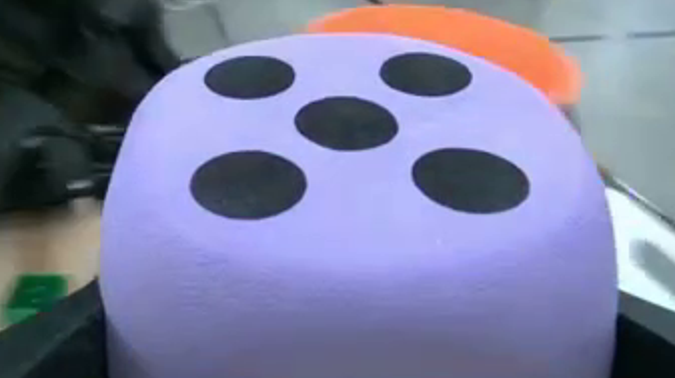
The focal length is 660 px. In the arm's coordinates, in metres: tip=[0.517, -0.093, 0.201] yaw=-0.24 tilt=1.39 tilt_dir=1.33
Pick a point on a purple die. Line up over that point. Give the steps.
Purple die: pixel (361, 265)
Spot straight below the gripper: (356, 305)
Gap right in the image ≈ -0.003 m
Gap up in the image ≈ -0.019 m (as if seen from straight overhead; perspective puts the point's pixel above the landing spot)
Image right, in the arm's axes = (cos(yaw), sin(yaw)) = (cos(-0.24), sin(-0.24)) = (0.971, -0.238)
Image up, in the arm's axes = (-sin(yaw), cos(yaw)) = (0.238, 0.971)
Move = gap right × image right + gap up × image up = -0.003 × (0.971, -0.238) + (-0.019) × (0.238, 0.971) = (-0.007, -0.018) m
Goal = tip + move = (0.517, -0.093) + (-0.007, -0.018) = (0.510, -0.111) m
Distance to move = √((-0.007)² + (-0.018)²) = 0.019 m
Lined up before the move (within 0.02 m)? 0.019 < 0.02, so yes
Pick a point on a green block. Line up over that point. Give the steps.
Green block: pixel (41, 289)
Spot straight below the gripper: (356, 305)
Gap right in the image ≈ -0.151 m
Gap up in the image ≈ 0.215 m
Image right, in the arm's axes = (cos(yaw), sin(yaw)) = (cos(-0.24), sin(-0.24)) = (0.971, -0.238)
Image up, in the arm's axes = (-sin(yaw), cos(yaw)) = (0.238, 0.971)
Move = gap right × image right + gap up × image up = -0.151 × (0.971, -0.238) + 0.215 × (0.238, 0.971) = (-0.095, 0.245) m
Goal = tip + move = (0.517, -0.093) + (-0.095, 0.245) = (0.422, 0.152) m
Distance to move = √((-0.095)² + 0.245²) = 0.263 m
Lined up before the move (within 0.02 m)? 0.263 ≥ 0.02, so no
